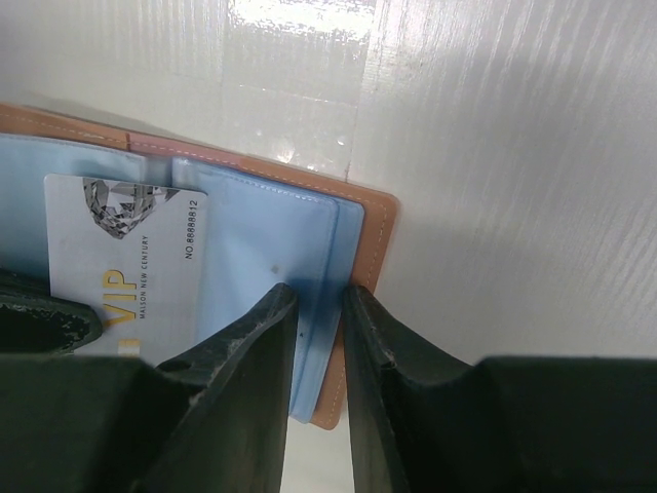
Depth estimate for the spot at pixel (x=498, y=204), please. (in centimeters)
13.0 cm.
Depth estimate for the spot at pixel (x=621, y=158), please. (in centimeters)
11.7 cm.
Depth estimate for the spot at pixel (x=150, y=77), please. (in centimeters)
14.4 cm.
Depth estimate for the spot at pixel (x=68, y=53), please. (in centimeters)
14.9 cm.
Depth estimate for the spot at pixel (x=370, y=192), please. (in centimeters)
13.7 cm.
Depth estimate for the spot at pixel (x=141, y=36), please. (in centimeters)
14.0 cm.
